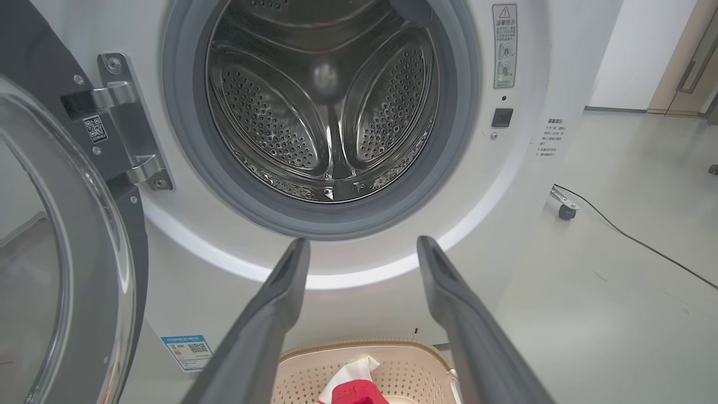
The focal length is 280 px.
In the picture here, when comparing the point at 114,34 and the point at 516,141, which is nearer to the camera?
the point at 114,34

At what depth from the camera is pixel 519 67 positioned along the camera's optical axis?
0.27 m

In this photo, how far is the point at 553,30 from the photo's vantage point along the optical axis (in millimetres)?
246

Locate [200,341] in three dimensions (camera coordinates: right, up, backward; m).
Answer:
(-0.237, -0.189, -0.402)

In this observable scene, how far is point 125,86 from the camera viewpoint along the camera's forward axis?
0.741 feet

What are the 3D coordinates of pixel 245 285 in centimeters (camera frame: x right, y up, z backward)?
(-14.4, -8.9, -34.5)

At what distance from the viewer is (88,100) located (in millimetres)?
199

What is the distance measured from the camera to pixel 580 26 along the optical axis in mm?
246

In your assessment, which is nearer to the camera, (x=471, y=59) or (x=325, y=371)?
(x=471, y=59)

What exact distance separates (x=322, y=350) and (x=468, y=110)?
0.32 m

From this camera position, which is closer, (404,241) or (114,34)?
(114,34)

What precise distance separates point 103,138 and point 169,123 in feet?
0.18

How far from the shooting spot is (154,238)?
298 millimetres

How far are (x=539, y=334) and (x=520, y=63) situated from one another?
0.57m

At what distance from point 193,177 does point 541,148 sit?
377 mm

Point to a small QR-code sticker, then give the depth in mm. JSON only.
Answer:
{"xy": [95, 129], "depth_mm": 203}

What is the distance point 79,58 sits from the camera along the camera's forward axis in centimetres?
21.3

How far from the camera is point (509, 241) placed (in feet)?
1.19
